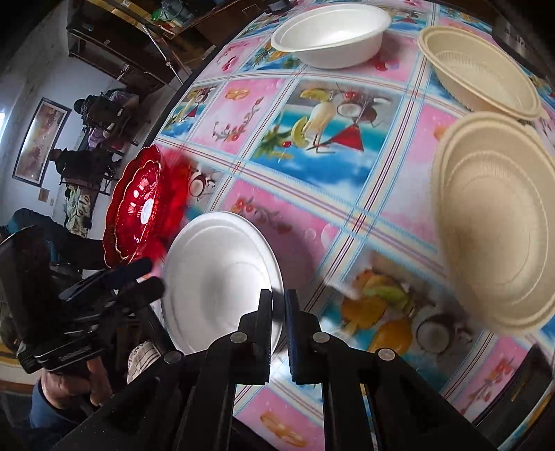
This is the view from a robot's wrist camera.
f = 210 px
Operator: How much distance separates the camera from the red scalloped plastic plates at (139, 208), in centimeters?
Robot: 31.2 cm
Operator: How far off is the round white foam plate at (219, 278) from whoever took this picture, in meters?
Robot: 0.176 m
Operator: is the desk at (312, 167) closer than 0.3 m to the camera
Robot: yep
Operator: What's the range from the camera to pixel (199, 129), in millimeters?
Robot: 284 mm
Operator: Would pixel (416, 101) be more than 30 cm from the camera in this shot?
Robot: nope
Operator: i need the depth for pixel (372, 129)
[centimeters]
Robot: 15.6 cm
